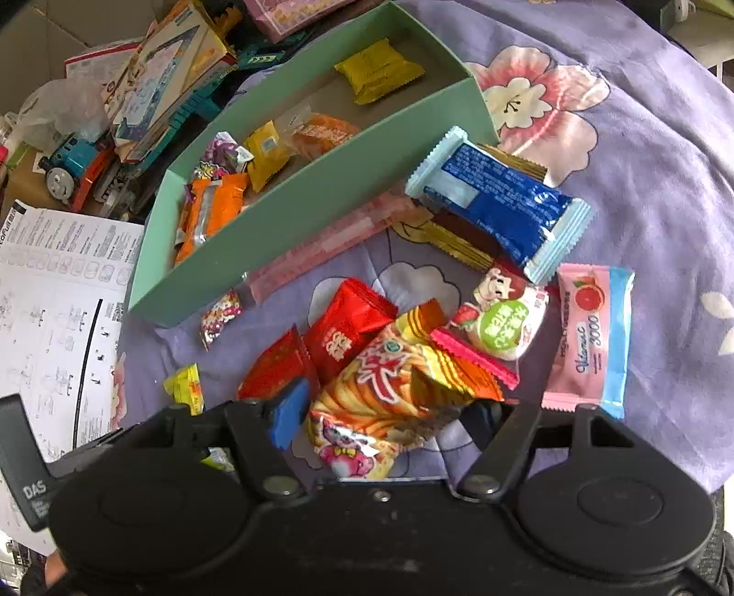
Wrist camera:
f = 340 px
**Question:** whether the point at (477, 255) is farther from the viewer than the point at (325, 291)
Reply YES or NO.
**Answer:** NO

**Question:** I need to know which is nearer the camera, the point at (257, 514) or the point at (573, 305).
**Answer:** point at (257, 514)

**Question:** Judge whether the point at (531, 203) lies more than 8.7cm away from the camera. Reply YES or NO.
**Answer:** YES

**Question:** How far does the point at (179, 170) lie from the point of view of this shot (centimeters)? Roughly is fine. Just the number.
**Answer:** 41

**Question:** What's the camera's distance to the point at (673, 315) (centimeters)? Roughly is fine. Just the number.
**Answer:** 12

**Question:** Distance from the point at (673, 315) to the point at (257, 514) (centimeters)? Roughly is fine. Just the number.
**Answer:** 18

